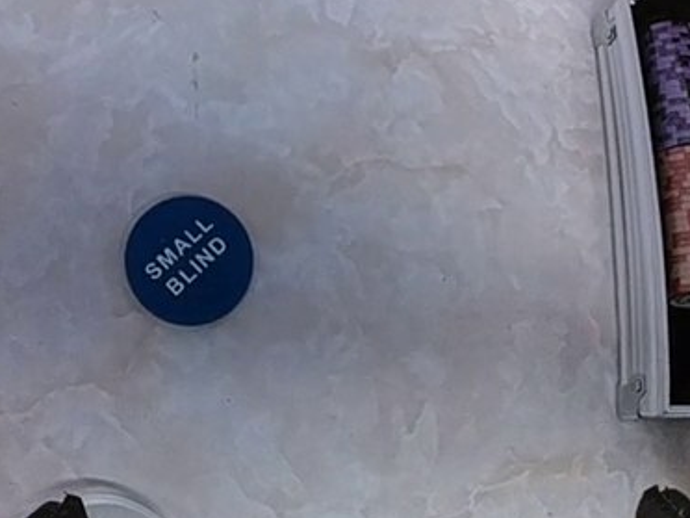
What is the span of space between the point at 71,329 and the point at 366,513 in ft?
0.42

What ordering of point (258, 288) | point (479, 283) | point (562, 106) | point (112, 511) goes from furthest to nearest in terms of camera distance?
point (562, 106), point (479, 283), point (258, 288), point (112, 511)

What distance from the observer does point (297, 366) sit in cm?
24.2

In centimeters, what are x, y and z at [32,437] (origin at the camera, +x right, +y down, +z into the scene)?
(-11.2, 6.5, 21.2)

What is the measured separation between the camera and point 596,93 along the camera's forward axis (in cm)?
31.0

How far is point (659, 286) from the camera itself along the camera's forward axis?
0.834ft

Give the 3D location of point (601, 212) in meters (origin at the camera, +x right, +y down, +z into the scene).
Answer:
(0.121, -0.021, 0.293)

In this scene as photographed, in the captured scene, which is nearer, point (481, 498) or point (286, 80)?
point (481, 498)

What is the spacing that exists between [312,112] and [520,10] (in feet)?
0.43

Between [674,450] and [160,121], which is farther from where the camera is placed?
[674,450]

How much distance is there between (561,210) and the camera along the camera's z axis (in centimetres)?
28.7

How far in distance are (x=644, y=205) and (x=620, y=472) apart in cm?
11.9

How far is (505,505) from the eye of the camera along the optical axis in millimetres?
247

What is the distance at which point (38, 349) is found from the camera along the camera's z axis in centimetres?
22.0

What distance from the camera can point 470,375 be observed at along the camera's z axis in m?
0.26

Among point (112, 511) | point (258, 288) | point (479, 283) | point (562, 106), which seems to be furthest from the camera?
point (562, 106)

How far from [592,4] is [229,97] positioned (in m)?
0.21

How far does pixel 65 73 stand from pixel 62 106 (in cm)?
1.6

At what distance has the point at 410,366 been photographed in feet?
0.83

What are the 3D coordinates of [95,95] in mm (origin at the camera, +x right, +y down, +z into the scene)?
(-101, -65, 247)

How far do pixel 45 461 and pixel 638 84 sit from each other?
29.7 cm

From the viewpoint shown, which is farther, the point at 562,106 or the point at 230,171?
the point at 562,106

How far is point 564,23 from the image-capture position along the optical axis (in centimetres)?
31.8
